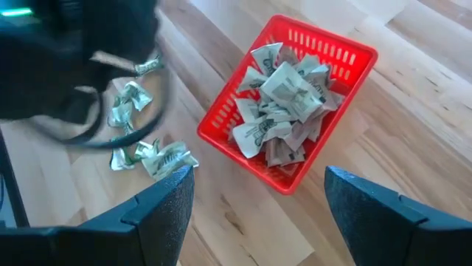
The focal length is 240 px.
(1) Would the gripper have to move left or right to meet the red basket at pixel [351, 58]?
Solution: right
(2) how far forward must the claw go to be level with the red basket at pixel [351, 58]
Solution: 15 cm
(3) how much up/down does the arm need to go, in the gripper's frame, to face the red basket at pixel [351, 58] straight on
Solution: 4 cm up
